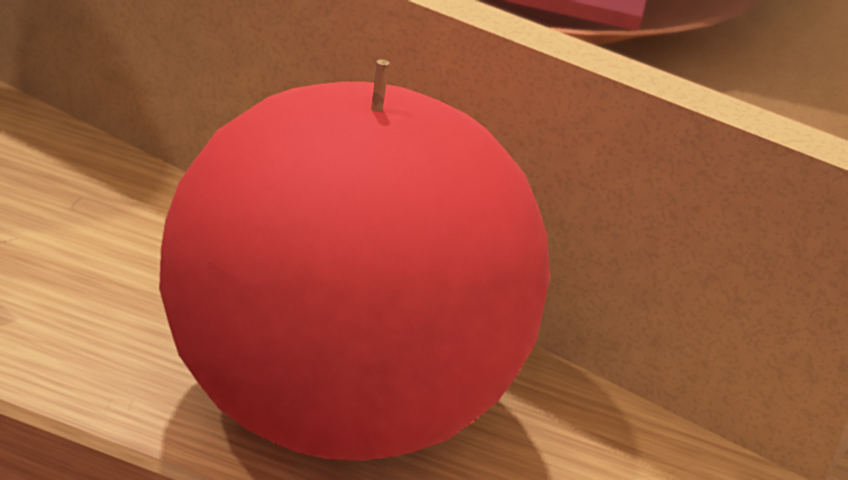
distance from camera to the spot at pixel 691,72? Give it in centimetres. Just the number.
49.8
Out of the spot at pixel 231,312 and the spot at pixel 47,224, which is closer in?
spot at pixel 231,312
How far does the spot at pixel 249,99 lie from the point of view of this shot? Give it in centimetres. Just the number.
36.6
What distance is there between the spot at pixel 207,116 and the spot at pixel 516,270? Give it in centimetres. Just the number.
14.2
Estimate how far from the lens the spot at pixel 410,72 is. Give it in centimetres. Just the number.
33.2
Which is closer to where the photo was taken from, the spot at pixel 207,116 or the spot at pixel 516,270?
spot at pixel 516,270
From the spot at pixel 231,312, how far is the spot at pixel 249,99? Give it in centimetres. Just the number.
12.2
